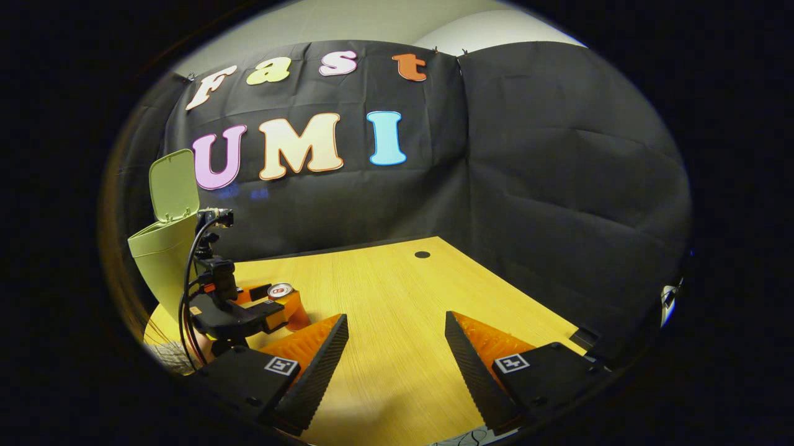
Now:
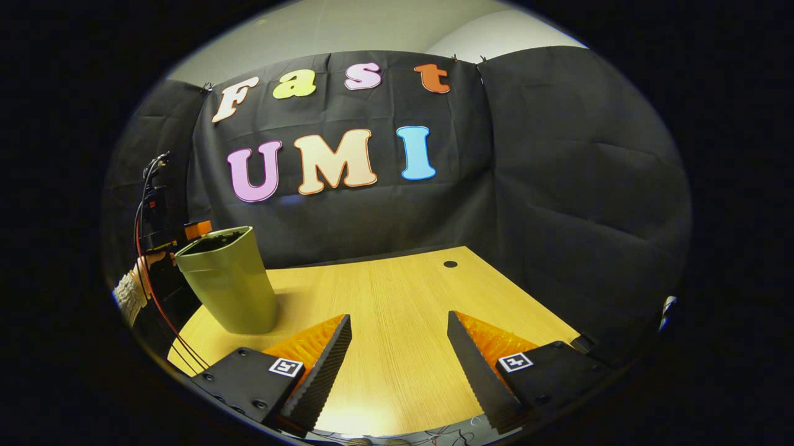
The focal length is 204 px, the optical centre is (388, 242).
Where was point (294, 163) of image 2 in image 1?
[257, 147]
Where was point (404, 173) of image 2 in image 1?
[373, 158]
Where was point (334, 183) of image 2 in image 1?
[296, 168]
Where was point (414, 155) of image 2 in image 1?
[383, 140]
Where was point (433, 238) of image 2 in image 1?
[403, 228]
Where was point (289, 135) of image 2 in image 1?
[255, 120]
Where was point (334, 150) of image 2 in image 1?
[299, 133]
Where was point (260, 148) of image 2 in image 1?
[225, 133]
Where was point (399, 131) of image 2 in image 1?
[370, 116]
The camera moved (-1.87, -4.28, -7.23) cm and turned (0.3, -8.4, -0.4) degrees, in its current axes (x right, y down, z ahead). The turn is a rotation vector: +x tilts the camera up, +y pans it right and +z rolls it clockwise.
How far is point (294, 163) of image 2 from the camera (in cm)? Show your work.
Match in image 1: (257, 147)
Lens distortion: too large to triangulate
Depth ≈ 76.5 cm
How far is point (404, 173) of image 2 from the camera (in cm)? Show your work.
Match in image 1: (373, 158)
Lens distortion: too large to triangulate
Depth ≈ 86.4 cm
